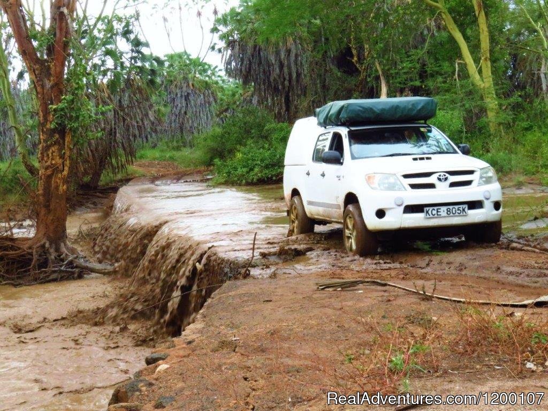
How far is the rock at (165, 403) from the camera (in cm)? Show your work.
Edges: (155, 402), (174, 400)
Real size ~ 11.6 cm
Size in the image = sqrt((174 - 155)**2 + (402 - 400)**2) = 19 px
Focal length ~ 690 px
Distance from the camera = focal length * real size / size in the image = 690 * 11.6 / 19 = 421.3 cm
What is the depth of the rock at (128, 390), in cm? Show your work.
Edges: (108, 405), (145, 378)
Real size ~ 29.1 cm
Size in the image = sqrt((145 - 108)**2 + (405 - 378)**2) = 46 px
Distance from the camera = focal length * real size / size in the image = 690 * 29.1 / 46 = 436.5 cm
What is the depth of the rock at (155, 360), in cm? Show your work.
Edges: (144, 362), (167, 354)
Real size ~ 17.9 cm
Size in the image = sqrt((167 - 144)**2 + (362 - 354)**2) = 24 px
Distance from the camera = focal length * real size / size in the image = 690 * 17.9 / 24 = 514.6 cm
